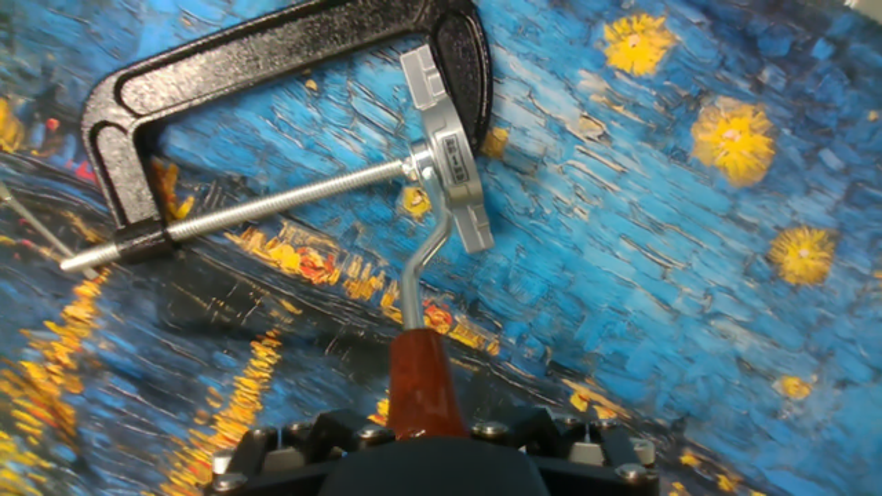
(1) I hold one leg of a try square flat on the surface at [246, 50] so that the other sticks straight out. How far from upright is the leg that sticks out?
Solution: 0°
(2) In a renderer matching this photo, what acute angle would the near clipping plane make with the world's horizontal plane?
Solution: 10°
